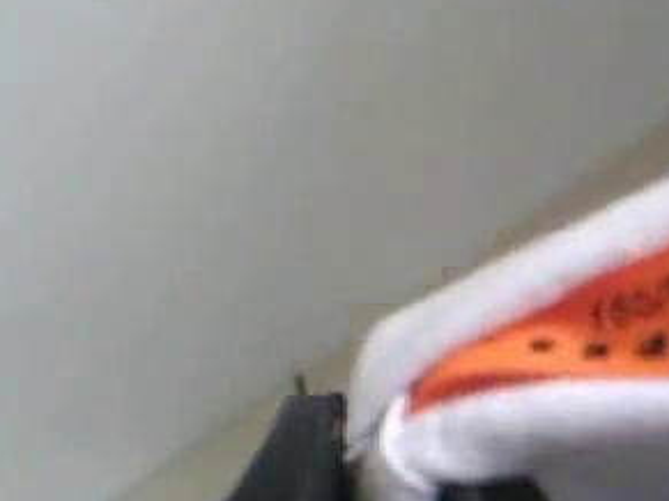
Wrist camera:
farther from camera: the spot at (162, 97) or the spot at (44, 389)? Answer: the spot at (44, 389)
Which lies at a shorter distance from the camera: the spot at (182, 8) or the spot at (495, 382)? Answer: the spot at (495, 382)
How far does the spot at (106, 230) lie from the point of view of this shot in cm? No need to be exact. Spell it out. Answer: sixty-six centimetres
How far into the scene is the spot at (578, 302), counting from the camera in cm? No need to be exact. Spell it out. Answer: ten centimetres
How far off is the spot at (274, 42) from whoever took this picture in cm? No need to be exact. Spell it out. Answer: fifty-nine centimetres
